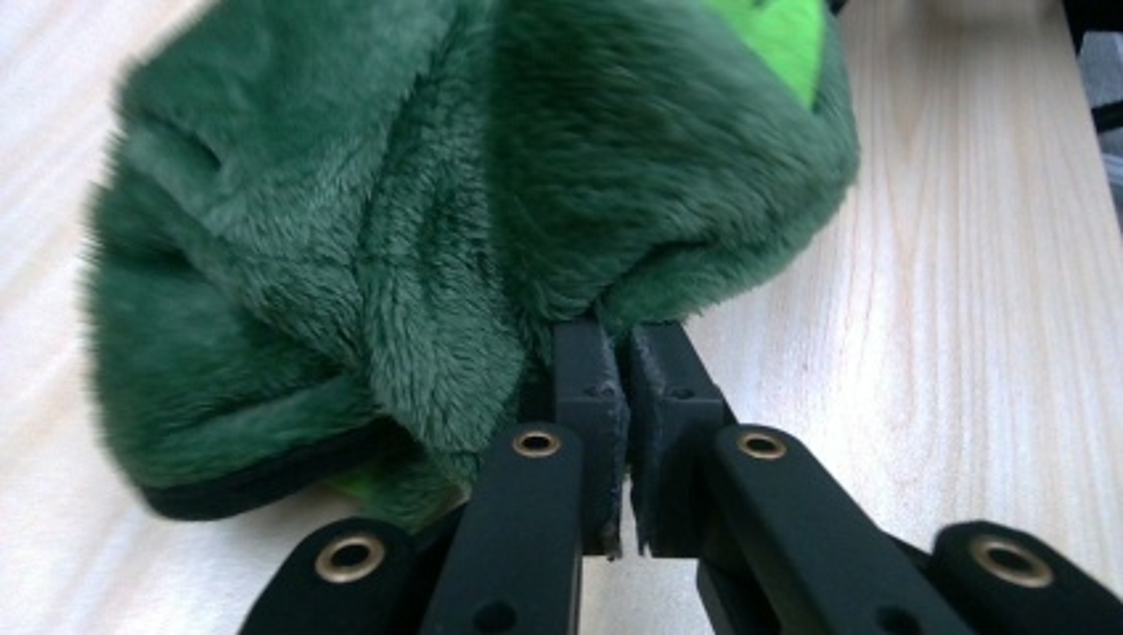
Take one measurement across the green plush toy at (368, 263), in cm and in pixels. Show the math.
True size ≈ 11.4 cm
Opposite edges: (94, 263), (785, 263)
Size in pixels = 785 - 94 = 691 px
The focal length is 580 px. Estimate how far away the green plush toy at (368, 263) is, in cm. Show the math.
Distance = focal length · true size / size in pixels = 580 · 11.4 / 691 = 9.6 cm
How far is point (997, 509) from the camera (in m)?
0.133
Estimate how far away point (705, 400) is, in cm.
7.4
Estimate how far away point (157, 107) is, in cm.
9.2
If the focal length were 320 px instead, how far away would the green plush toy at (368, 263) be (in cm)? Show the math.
Distance = focal length · true size / size in pixels = 320 · 11.4 / 691 = 5.3 cm
